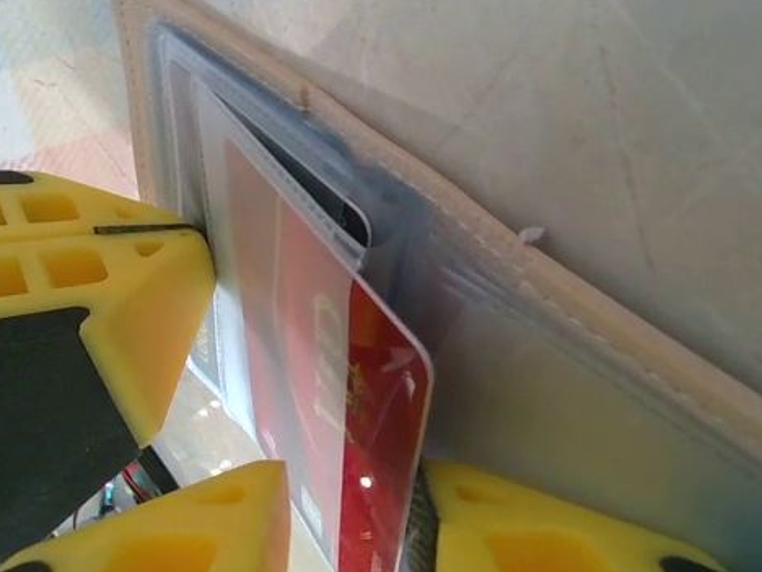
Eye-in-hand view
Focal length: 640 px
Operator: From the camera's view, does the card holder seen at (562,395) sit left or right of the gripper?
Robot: right
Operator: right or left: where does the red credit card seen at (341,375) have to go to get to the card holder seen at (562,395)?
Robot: right
